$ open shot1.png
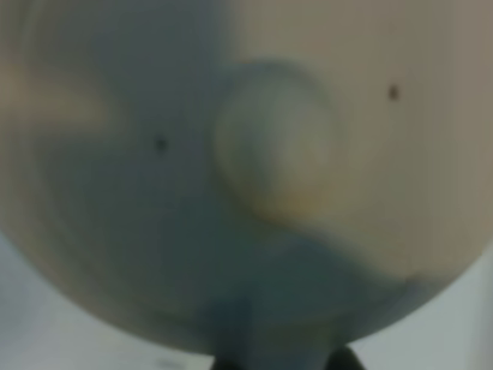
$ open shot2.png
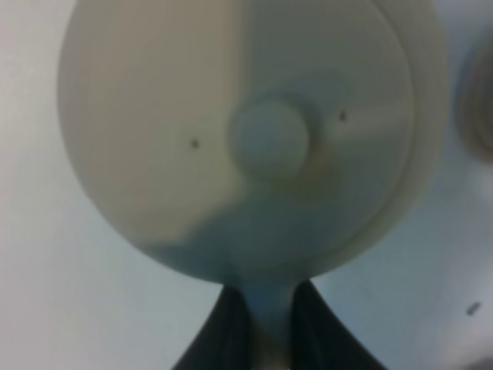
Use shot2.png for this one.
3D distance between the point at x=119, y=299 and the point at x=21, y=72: 10.6 centimetres
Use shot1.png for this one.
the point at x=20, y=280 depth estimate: 26.3 centimetres
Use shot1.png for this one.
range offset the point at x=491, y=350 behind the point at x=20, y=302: 22.1 centimetres
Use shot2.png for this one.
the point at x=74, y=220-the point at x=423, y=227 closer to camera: the point at x=74, y=220
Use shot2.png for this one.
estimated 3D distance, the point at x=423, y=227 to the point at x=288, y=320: 15.2 centimetres
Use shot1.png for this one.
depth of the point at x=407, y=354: 45.7 centimetres
